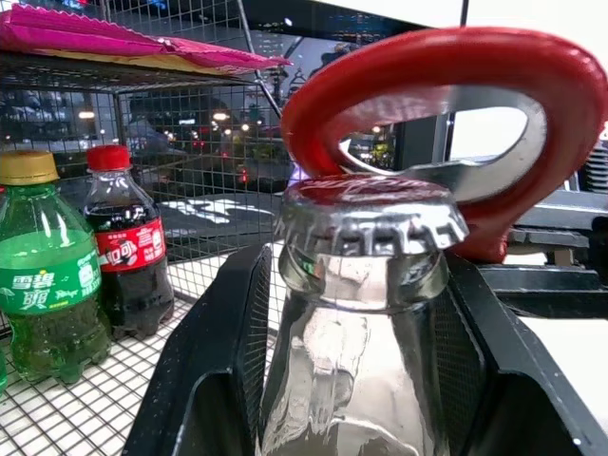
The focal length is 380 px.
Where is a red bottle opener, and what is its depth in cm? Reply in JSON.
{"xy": [416, 75], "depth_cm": 5.9}
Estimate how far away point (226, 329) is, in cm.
6.8
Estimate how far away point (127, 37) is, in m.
0.165
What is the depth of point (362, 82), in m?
0.062
